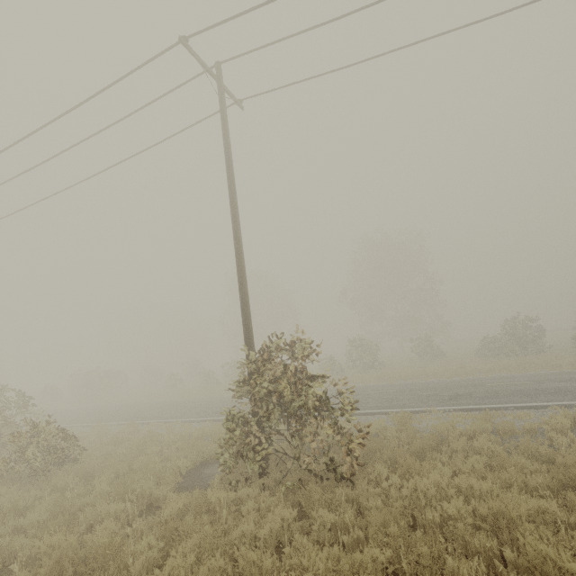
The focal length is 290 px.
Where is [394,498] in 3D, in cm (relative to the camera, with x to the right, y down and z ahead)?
(206, 406, 557)

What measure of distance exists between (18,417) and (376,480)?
1236 inches

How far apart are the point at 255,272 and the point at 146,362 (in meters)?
34.0

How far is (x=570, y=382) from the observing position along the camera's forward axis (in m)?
12.3

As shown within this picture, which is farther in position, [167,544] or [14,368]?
[14,368]

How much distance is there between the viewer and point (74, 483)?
8.14 m

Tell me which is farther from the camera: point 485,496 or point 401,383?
point 401,383

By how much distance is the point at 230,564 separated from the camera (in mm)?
4320

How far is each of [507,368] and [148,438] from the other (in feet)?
70.3

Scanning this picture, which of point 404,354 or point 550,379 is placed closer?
point 550,379

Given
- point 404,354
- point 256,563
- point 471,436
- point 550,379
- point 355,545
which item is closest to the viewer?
point 256,563

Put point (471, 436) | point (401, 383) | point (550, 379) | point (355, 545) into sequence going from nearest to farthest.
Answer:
point (355, 545)
point (471, 436)
point (550, 379)
point (401, 383)

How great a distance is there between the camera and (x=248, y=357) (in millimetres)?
7434

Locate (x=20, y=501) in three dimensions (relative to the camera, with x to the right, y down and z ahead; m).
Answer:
(-6.46, 5.16, 6.95)

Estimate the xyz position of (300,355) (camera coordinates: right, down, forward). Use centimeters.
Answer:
(30, 169, 714)

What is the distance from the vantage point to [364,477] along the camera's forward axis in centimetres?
682

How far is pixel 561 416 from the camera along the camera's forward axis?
8.27 metres

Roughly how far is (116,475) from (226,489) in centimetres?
376

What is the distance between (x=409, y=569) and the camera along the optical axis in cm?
379

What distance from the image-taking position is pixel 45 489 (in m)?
8.25

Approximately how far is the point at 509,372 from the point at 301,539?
62.1 ft
